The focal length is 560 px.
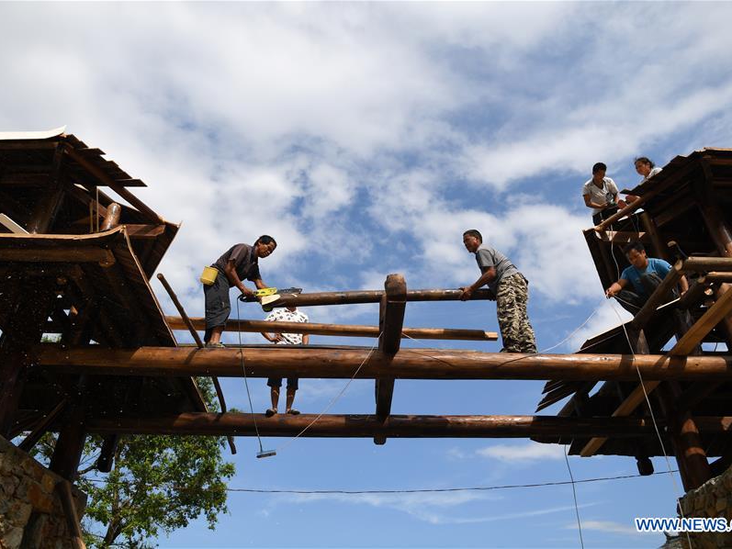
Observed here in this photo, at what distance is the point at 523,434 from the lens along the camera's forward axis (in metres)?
8.19

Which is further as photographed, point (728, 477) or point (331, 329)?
point (331, 329)

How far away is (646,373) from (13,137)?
8142 mm

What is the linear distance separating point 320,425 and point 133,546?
37.2 feet

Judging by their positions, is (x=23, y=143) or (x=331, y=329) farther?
(x=331, y=329)

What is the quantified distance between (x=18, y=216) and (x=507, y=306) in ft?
21.9

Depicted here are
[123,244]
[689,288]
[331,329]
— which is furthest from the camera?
[331,329]

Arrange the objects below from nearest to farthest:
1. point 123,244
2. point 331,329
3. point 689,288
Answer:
1. point 123,244
2. point 689,288
3. point 331,329

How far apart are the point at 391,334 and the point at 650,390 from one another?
3847mm

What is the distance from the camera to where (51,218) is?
6.79m

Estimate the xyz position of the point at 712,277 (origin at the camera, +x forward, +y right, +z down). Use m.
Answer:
(6.52, 4.02, 0.04)

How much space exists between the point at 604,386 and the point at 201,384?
43.6ft

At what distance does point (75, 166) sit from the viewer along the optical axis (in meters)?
6.97

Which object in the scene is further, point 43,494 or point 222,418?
point 222,418

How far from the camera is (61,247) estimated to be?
19.2 feet

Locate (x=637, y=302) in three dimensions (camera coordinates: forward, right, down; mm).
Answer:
(7985, 3864, 399)

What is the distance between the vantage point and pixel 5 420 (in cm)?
623

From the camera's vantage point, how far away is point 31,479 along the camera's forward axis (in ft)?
20.7

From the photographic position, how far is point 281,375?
6.90 metres

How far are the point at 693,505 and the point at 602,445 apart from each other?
8.41 ft

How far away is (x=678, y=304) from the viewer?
741cm

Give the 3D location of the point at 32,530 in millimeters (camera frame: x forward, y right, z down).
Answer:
(6323, -3750, 2878)

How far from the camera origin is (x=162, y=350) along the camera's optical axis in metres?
6.84
